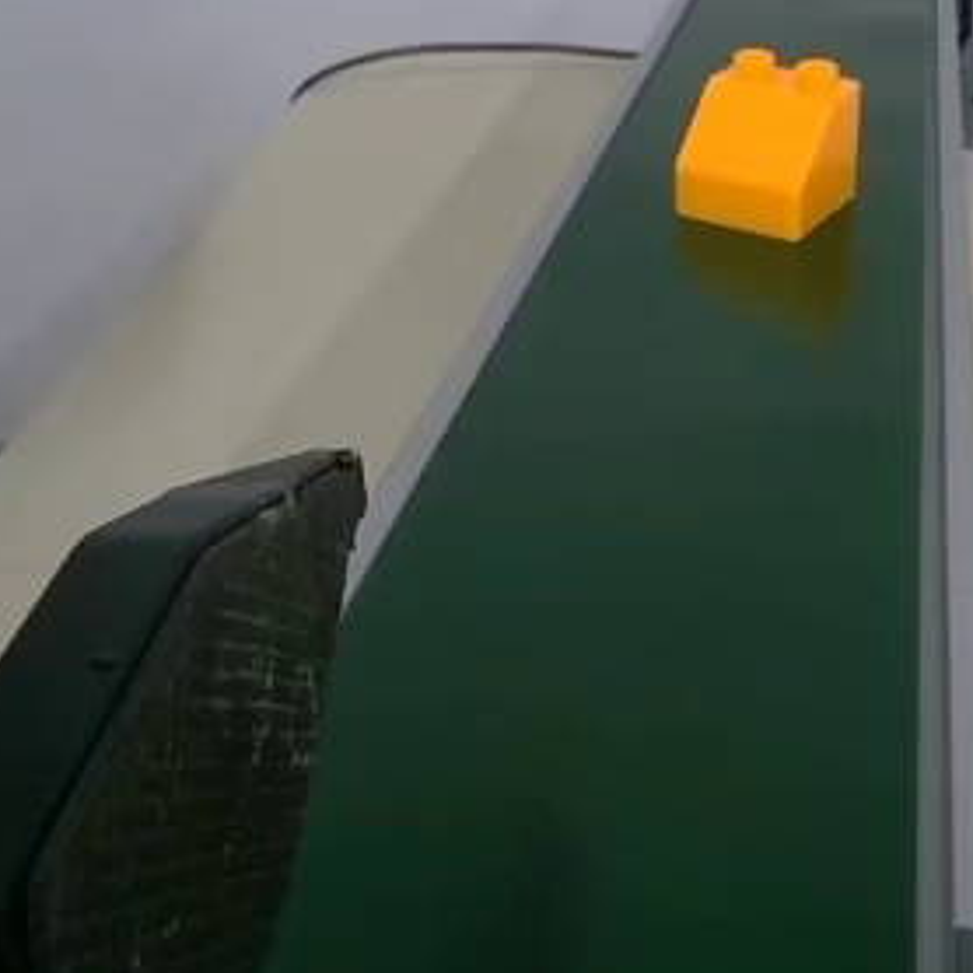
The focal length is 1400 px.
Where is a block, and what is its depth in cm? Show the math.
Location: (764, 166)
Endpoints: (689, 130), (854, 159)
Size in the image = sqrt((854 - 689)^2 + (159 - 130)^2) = 168 px
Actual size ≈ 3.5 cm
Distance from the camera = focal length * actual size / size in the image = 1400 * 3.5 / 168 = 29.2 cm
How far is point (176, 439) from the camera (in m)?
0.384
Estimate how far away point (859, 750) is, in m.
0.161
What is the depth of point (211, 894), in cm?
7.3
